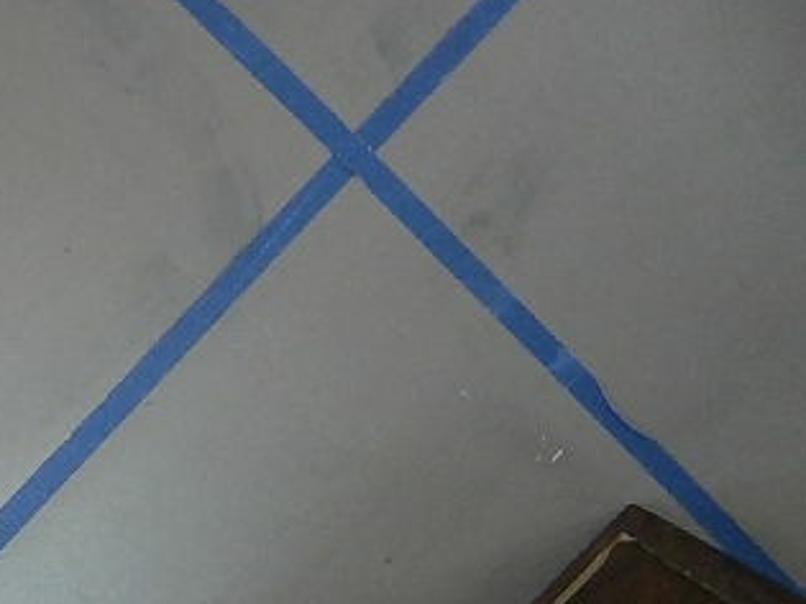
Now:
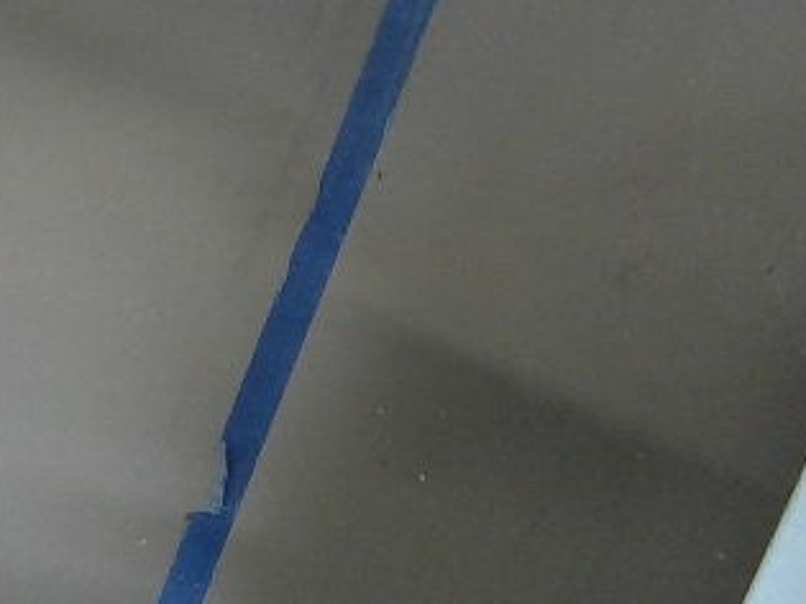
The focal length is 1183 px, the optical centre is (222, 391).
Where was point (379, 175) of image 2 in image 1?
[149, 402]
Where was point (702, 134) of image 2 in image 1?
[366, 459]
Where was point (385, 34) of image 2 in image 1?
[181, 323]
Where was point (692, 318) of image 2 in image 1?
[322, 570]
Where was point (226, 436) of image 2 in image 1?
out of view
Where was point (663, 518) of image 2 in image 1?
out of view
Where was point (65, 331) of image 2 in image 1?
out of view
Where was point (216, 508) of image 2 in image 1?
out of view
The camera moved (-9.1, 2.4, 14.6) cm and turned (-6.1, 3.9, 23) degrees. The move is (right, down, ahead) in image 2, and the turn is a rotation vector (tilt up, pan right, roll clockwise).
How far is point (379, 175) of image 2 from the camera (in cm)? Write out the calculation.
Match in image 1: (149, 402)
Lens distortion: small
With the camera's turn undone = (149, 402) rotated by (6.1, -3.9, -23) degrees = (55, 323)
Parallax in x = 55 - 379 = -324 px
Pixels from centre = 55 - 222 = -167 px
Depth = (focal length × move right - pixels from centre × move ahead) / parallax = (1183 × (-9.1) - (-167) × 14.6) / (-324) = (-10765.3 - (-2438.2)) / (-324) = -8327.1 / (-324) = 25.7 cm
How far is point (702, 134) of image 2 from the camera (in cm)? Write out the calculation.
Match in image 1: (366, 459)
Lens distortion: small
With the camera's turn undone = (366, 459) rotated by (6.1, -3.9, -23) degrees = (277, 291)
Parallax in x = 277 - 702 = -425 px
Pixels from centre = 277 - 222 = 55 px
Depth = (focal length × move right - pixels from centre × move ahead) / parallax = (1183 × (-9.1) - 55 × 14.6) / (-425) = (-10765.3 - 803) / (-425) = -11568.3 / (-425) = 27.2 cm
